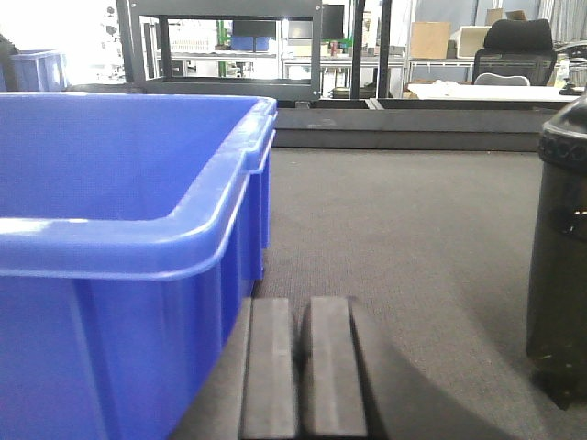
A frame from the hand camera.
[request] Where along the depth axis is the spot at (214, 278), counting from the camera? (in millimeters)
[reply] 192mm
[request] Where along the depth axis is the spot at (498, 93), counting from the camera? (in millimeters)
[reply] 2323mm
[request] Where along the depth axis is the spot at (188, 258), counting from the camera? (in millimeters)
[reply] 153mm
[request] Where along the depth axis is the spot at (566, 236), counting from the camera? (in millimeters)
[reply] 280mm
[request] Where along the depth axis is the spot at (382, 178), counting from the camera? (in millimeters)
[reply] 799mm
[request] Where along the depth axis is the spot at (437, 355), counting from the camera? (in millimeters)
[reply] 354mm
